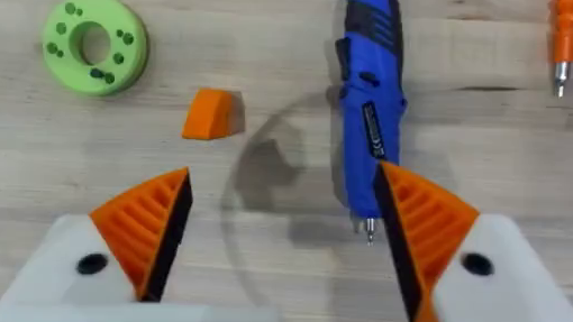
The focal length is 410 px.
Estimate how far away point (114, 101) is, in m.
0.381
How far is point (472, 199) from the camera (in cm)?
36.7
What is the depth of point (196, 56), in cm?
37.3
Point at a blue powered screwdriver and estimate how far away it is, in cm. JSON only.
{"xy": [373, 101], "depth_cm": 32.5}
